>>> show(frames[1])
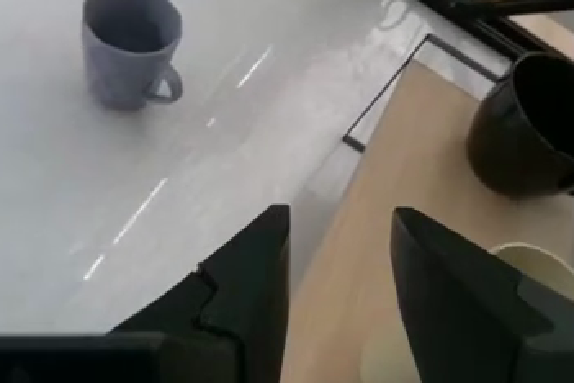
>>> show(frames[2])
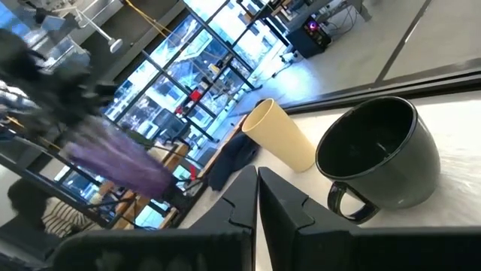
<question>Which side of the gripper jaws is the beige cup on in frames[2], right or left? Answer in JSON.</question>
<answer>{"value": "right"}</answer>
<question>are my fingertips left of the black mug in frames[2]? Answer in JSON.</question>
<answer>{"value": true}</answer>
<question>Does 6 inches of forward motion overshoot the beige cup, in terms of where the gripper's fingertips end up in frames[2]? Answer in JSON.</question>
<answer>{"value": false}</answer>
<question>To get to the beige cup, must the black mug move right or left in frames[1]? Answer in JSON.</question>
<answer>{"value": "left"}</answer>
